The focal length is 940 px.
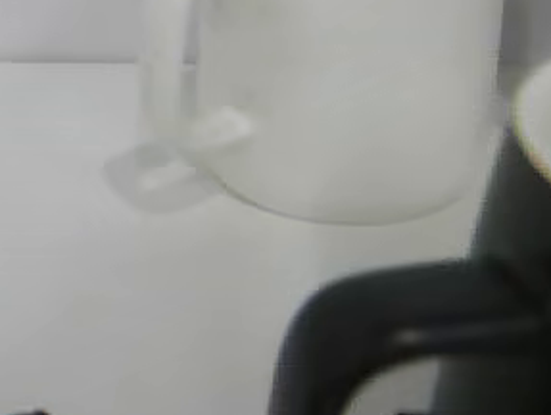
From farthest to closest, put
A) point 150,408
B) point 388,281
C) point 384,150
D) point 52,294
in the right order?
1. point 384,150
2. point 52,294
3. point 150,408
4. point 388,281

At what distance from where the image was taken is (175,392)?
205 millimetres

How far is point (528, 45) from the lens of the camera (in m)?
0.391

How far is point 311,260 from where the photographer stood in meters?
0.255

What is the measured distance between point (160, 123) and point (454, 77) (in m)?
0.082

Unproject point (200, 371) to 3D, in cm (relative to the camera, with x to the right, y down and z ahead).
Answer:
(-1.7, 3.7, 21.2)

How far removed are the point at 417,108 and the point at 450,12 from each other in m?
0.027

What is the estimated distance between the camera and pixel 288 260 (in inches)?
10.02

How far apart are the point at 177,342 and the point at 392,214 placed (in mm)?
84

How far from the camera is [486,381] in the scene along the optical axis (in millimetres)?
125

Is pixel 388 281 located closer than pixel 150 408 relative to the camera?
Yes

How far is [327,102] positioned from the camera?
25.8 centimetres

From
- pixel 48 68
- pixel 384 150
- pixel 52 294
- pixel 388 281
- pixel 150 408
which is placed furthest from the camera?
pixel 48 68

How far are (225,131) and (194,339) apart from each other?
0.069 metres

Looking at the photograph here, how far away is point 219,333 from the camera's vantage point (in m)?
0.225

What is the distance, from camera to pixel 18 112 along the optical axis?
33.1 cm

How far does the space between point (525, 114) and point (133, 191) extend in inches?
6.70

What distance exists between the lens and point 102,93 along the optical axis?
0.347m

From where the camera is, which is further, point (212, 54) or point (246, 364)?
point (212, 54)

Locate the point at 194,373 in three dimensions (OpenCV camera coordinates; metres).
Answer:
(-0.018, 0.038, 0.211)

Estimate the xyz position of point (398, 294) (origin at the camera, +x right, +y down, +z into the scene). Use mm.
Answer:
(15, 11, 118)

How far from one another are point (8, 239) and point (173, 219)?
0.154 ft

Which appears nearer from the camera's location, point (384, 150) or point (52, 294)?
point (52, 294)
